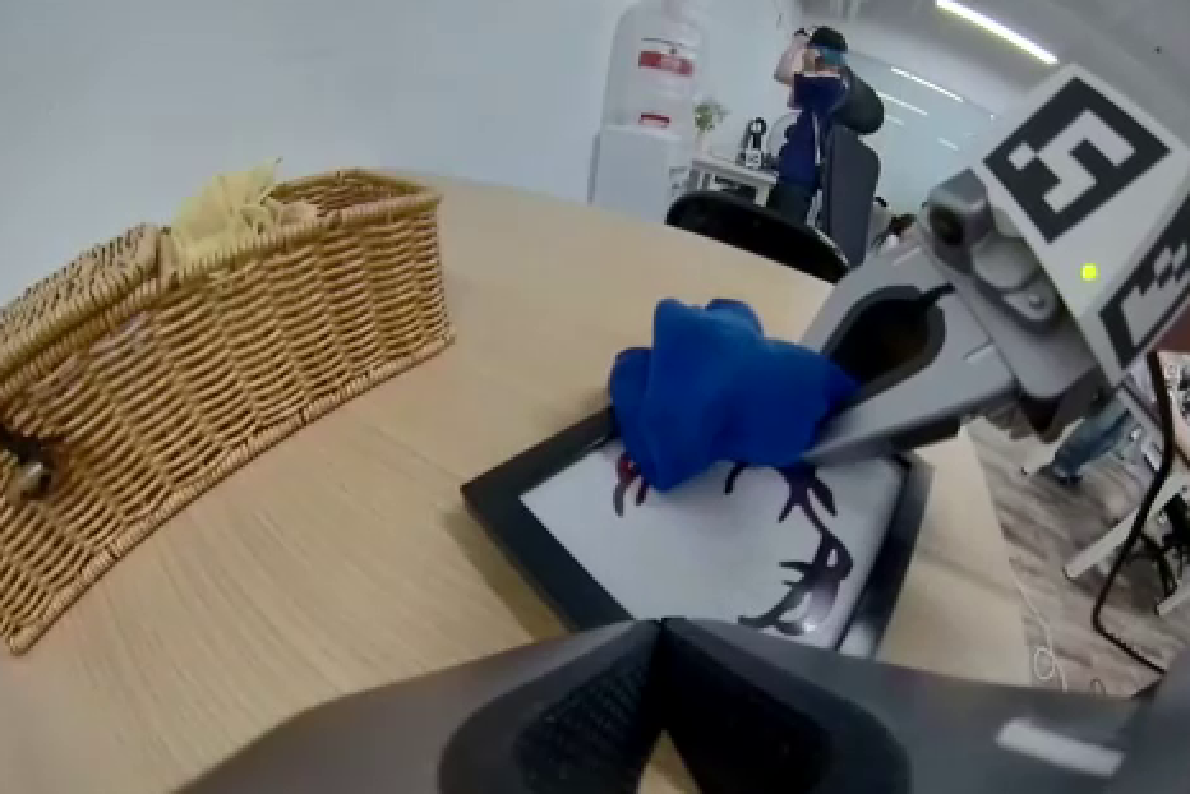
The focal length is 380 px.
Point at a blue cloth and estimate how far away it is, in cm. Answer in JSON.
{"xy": [718, 389], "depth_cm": 13.9}
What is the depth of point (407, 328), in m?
0.18
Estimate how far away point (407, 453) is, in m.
0.15
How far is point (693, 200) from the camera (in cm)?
69.0
